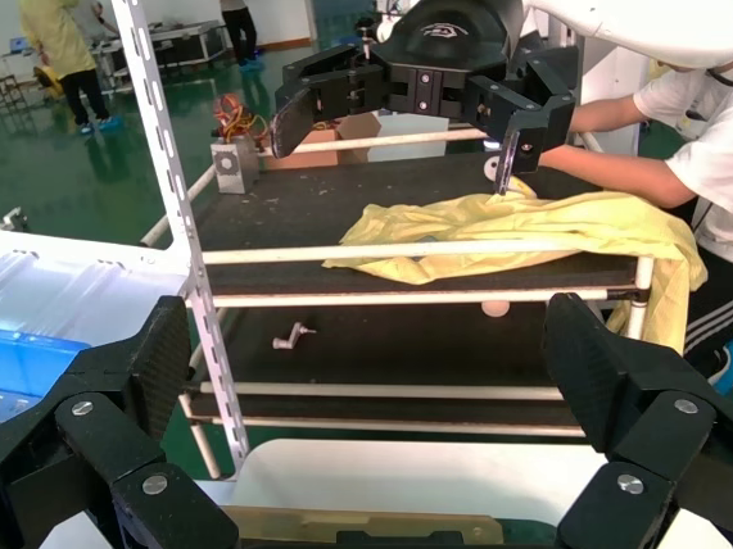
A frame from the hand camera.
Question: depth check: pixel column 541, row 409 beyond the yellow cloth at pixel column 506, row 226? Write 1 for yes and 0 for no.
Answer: 1

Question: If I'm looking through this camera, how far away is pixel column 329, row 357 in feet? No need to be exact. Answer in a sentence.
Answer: It's 5 ft away.

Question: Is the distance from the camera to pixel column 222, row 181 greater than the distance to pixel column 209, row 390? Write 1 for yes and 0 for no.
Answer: 1

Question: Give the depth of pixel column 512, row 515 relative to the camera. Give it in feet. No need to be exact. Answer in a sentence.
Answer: I'd say 2 ft.

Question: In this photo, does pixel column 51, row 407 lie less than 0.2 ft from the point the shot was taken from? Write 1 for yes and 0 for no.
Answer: 0

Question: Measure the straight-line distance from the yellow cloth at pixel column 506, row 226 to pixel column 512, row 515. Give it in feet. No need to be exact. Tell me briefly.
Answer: 2 ft

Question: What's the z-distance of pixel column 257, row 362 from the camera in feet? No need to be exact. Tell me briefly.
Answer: 5 ft or so.

